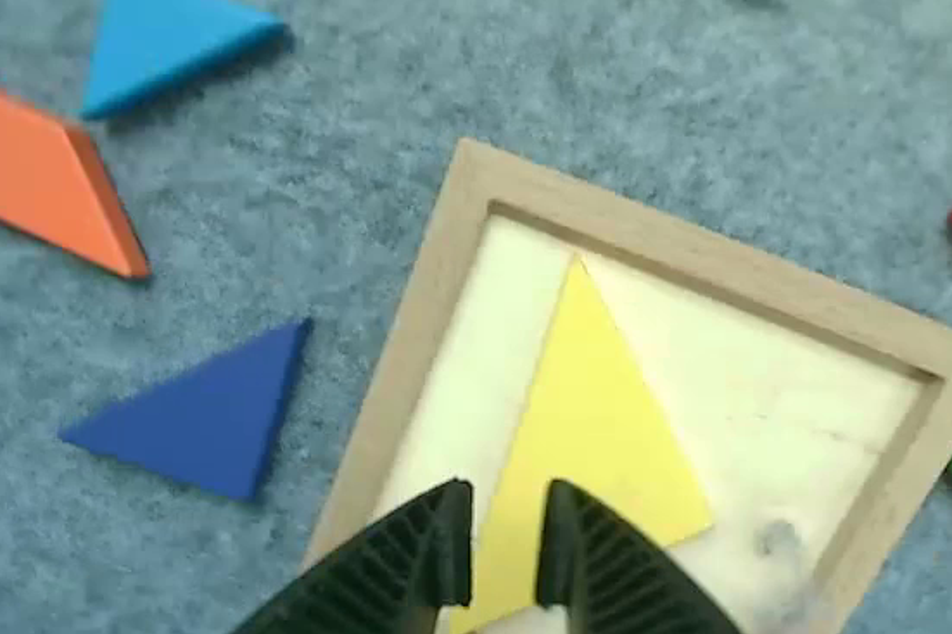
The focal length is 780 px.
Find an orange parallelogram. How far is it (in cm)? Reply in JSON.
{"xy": [38, 177], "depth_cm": 16.4}
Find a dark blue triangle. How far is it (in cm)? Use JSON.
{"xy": [213, 418], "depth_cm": 17.4}
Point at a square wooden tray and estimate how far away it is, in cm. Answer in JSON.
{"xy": [729, 277], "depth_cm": 15.9}
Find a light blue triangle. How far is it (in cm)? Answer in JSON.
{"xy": [161, 33], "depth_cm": 15.3}
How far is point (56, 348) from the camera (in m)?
0.183
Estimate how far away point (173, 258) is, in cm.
17.6
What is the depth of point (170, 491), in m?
0.191
